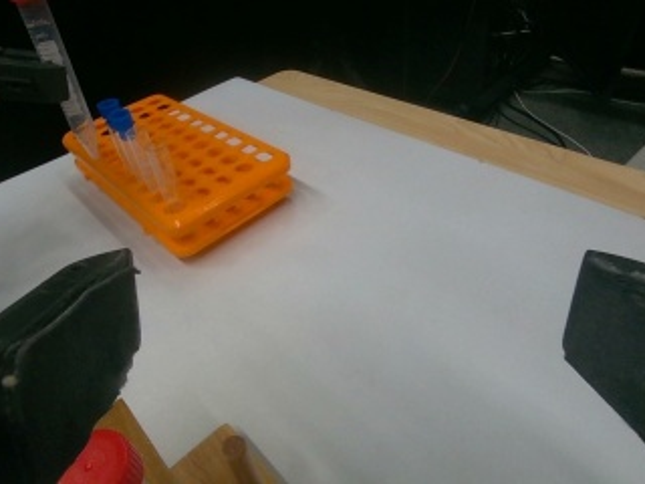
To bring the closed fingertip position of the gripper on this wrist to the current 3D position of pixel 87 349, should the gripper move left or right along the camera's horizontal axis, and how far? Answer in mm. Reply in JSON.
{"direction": "left", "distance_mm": 43}

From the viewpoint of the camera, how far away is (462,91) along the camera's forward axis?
62.95 inches

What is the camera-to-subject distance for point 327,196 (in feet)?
1.317

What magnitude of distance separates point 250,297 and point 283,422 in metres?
0.100

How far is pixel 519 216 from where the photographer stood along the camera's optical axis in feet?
1.166

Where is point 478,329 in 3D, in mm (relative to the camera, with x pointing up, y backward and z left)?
(-56, -282, -99)

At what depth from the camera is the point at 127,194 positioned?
358 mm

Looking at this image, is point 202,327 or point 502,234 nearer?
point 202,327

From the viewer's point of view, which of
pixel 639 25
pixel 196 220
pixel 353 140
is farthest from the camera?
pixel 639 25

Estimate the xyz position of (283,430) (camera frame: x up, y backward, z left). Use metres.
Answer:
(-0.106, -0.245, 0.022)

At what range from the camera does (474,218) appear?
0.360m

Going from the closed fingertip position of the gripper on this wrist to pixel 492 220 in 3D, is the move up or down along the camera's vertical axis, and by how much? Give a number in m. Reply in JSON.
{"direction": "up", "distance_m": 0.025}

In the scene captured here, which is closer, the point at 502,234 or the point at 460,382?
the point at 460,382

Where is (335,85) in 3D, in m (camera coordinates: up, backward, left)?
(0.225, -0.631, -0.018)

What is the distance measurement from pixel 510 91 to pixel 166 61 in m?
1.374

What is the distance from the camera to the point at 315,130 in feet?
1.634

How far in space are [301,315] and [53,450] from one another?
0.245 meters

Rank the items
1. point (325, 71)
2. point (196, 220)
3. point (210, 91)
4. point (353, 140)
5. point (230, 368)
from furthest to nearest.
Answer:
1. point (325, 71)
2. point (210, 91)
3. point (353, 140)
4. point (196, 220)
5. point (230, 368)

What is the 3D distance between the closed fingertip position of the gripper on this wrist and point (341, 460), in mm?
159

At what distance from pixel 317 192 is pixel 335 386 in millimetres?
197

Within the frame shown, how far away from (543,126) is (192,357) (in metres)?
1.729

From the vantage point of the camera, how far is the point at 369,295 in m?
0.311

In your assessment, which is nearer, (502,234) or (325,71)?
(502,234)

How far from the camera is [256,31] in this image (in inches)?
53.17

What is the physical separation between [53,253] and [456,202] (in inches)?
14.10

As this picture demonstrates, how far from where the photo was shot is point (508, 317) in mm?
287

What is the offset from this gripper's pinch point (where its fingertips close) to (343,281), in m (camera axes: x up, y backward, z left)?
(-0.020, -0.211, -0.011)
